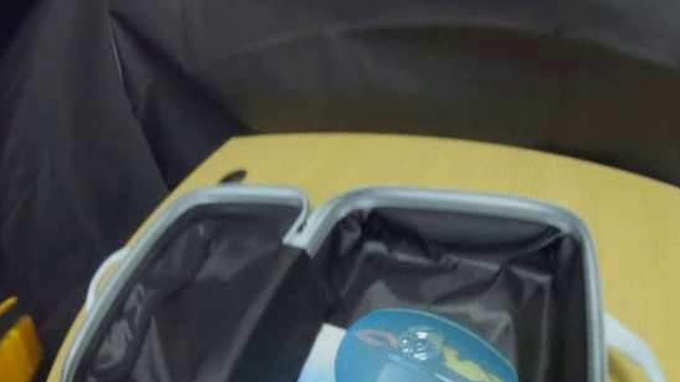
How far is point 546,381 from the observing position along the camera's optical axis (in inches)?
8.68

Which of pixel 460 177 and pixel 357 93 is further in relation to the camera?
pixel 357 93

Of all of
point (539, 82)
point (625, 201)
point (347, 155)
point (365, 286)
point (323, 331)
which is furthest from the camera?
point (347, 155)

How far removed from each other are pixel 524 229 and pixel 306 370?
23.0 centimetres

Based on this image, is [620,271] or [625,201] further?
[625,201]

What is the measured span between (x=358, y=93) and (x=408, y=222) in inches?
13.85

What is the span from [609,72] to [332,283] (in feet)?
1.492

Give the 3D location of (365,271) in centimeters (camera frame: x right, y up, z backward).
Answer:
(2.3, -8.5, -36.3)

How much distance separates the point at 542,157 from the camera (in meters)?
0.514

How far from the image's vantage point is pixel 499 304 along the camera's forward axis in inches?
11.75

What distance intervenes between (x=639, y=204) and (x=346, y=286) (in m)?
0.376

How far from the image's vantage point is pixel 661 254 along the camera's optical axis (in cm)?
31.8

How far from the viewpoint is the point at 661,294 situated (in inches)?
10.93

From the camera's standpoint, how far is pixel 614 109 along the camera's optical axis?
439 mm

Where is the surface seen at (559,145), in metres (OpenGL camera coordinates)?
(0.315, 0.094, -0.524)

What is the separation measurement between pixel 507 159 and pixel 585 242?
0.907 ft

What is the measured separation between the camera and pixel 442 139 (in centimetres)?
61.2

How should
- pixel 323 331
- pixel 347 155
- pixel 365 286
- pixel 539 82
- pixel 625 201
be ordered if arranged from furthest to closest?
pixel 347 155 → pixel 539 82 → pixel 625 201 → pixel 365 286 → pixel 323 331

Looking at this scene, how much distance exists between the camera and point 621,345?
230mm

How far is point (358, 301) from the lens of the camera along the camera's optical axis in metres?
0.335

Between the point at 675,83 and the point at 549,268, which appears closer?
the point at 549,268

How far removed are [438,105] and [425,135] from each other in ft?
0.217

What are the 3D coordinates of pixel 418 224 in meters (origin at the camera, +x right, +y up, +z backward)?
(0.074, -0.035, -0.363)
